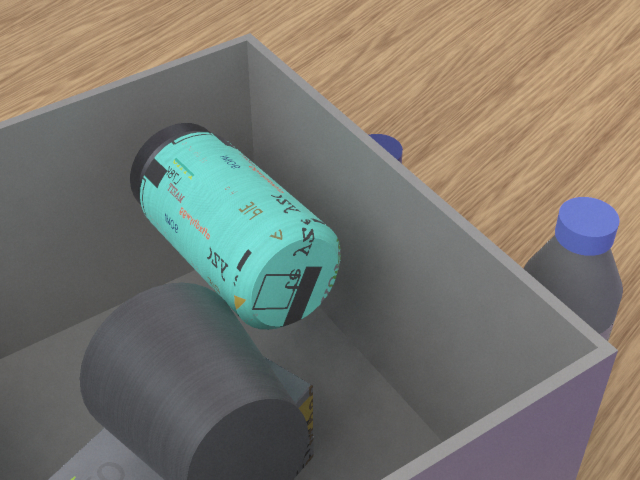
Pixel column 559, row 74 has a depth from the camera of 86cm.
The estimated depth of the cup located at column 191, row 389 from the camera is 42cm.
Measured from the camera, the farther of the jar located at column 235, row 225 and pixel column 529, row 235 is pixel column 529, row 235.
Measured from the camera, pixel column 508, row 433 is 40cm away.
The range from the camera to pixel column 519, row 10 is 94cm.
The z-distance from the camera to pixel column 127, row 468 is 49cm.
The real-world distance between the jar located at column 235, row 225 and pixel column 23, row 221 is approximately 16cm.
Straight-line distance, the cup located at column 191, row 389 to pixel column 508, row 433: 13cm.
